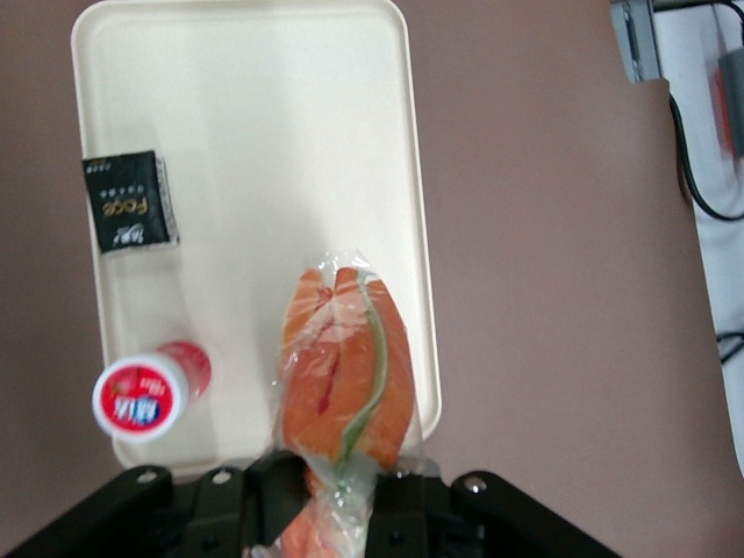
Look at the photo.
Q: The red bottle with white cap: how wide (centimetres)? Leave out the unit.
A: 5.2
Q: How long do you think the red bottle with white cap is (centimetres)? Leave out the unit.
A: 9.1
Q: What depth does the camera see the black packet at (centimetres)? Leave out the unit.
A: 33.3
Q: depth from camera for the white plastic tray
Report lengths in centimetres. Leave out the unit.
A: 37.2
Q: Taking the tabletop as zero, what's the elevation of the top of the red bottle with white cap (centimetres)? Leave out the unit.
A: 8.2
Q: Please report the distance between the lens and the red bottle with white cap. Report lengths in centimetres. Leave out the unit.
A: 28.5
